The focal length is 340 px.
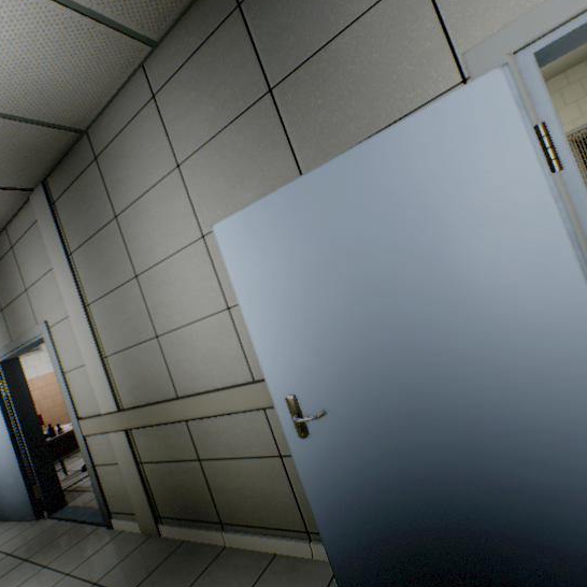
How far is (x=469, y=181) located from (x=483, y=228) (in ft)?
0.60

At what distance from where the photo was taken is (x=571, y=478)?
1230mm

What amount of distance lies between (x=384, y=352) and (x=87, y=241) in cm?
270

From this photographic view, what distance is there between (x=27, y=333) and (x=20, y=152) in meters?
2.14

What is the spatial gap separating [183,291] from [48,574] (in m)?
2.94

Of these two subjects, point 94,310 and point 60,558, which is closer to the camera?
point 94,310

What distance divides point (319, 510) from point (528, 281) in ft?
4.86

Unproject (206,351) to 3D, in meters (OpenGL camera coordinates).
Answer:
(-0.58, -0.39, -2.40)

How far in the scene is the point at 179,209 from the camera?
90.6 inches

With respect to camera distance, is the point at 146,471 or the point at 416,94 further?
the point at 146,471

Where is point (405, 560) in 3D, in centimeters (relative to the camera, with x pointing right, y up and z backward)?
(52, -123, -161)

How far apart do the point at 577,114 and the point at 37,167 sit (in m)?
6.67

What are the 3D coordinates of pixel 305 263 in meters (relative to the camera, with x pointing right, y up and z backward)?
(0.06, 0.14, -1.62)

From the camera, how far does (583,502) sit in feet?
4.01

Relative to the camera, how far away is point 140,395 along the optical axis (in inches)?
117

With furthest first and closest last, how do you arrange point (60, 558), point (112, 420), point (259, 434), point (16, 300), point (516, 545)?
point (16, 300) → point (60, 558) → point (112, 420) → point (259, 434) → point (516, 545)

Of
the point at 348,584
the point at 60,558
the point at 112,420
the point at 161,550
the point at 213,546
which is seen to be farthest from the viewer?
the point at 60,558

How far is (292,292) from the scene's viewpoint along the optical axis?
1675 millimetres

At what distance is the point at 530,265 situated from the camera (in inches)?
46.4

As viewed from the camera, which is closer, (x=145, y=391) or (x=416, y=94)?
(x=416, y=94)

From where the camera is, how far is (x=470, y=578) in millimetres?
1475

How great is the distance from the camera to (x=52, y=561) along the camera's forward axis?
3455mm

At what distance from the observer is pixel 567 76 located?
4.65 meters
